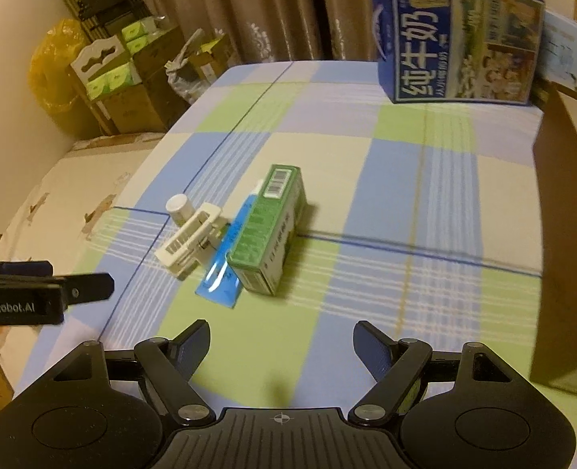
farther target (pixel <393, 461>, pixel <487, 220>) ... pixel <487, 220>
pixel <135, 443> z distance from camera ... 4.1 cm
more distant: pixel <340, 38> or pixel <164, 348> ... pixel <340, 38>
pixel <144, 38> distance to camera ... 105.9 cm
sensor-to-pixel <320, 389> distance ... 21.3 cm
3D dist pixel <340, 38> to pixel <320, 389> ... 150.0 cm
